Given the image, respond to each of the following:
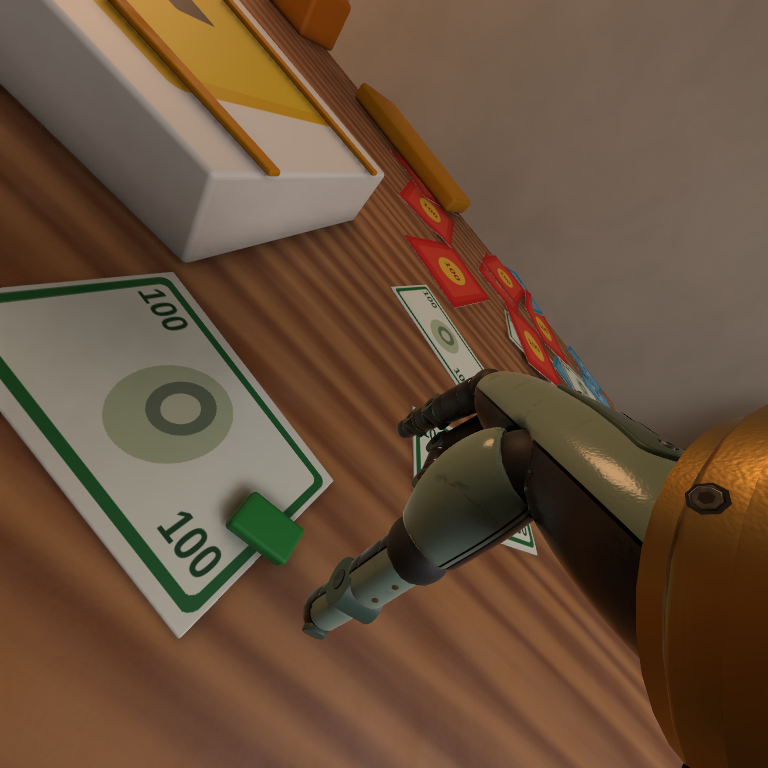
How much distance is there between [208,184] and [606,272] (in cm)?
187.5

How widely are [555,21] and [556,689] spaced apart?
6.526ft

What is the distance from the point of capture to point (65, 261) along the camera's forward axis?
0.211m

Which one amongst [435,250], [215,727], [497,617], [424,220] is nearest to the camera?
[215,727]

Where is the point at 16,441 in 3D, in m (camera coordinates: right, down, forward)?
(-0.186, 0.029, 0.157)

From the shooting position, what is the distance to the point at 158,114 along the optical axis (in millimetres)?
209

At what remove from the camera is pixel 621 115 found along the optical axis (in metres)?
1.266

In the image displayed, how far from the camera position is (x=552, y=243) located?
5.173 ft

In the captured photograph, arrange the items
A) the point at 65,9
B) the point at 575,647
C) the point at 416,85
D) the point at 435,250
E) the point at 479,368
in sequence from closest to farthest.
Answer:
the point at 65,9 → the point at 575,647 → the point at 479,368 → the point at 435,250 → the point at 416,85

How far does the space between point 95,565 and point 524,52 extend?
1.966 metres

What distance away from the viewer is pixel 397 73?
1.447 meters

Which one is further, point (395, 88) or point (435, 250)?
point (395, 88)

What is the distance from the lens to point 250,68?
341mm

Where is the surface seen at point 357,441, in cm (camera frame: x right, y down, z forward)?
(-2.6, 5.6, 30.1)

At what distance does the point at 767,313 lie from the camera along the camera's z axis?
142.4cm

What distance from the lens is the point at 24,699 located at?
124 mm

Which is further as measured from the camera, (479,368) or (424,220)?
(424,220)

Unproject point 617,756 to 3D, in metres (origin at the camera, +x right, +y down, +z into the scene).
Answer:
(0.243, 0.387, 0.322)

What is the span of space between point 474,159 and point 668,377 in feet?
5.110

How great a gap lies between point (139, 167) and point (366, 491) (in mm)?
313

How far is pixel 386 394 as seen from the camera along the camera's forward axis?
0.365 meters

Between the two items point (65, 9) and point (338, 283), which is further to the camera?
point (338, 283)

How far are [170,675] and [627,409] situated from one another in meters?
2.340
